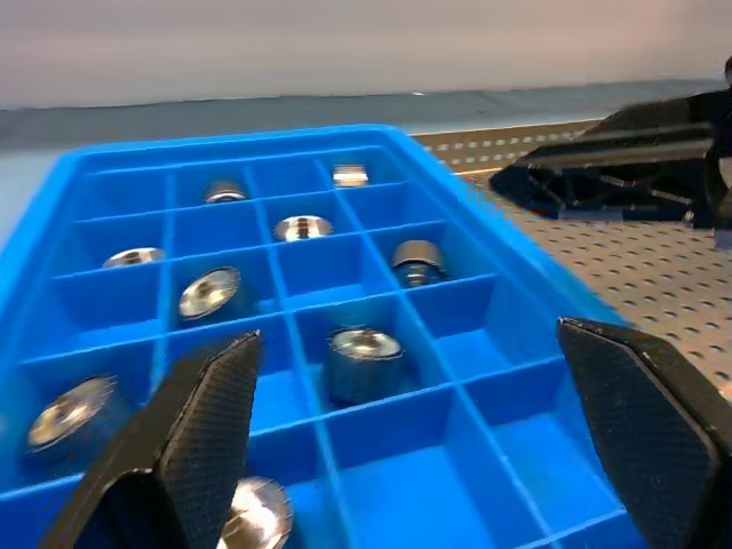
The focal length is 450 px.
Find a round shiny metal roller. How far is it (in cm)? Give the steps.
Position in the image: (299, 228)
Opposite edges: (274, 230), (331, 224)
Apparent size = √((331 - 274)² + (230 - 224)²) = 57 px
True size ≈ 3.5 cm
Depth = focal length · true size / apparent size = 450 · 3.5 / 57 = 27.6 cm
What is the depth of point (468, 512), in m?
0.161
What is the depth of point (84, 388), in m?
0.162
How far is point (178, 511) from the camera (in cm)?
6.2
